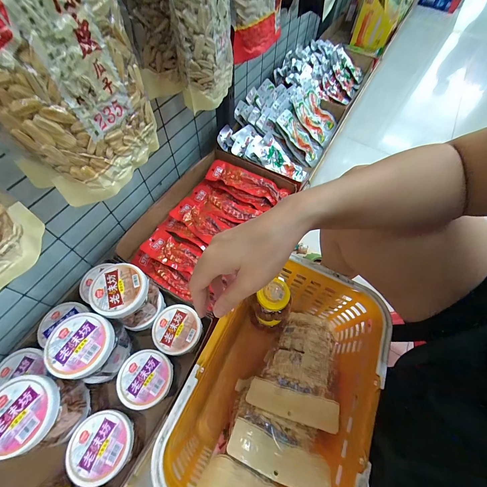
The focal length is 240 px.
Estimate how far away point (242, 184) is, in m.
0.675
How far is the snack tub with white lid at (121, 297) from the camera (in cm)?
42.9
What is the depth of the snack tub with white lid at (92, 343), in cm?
38.7
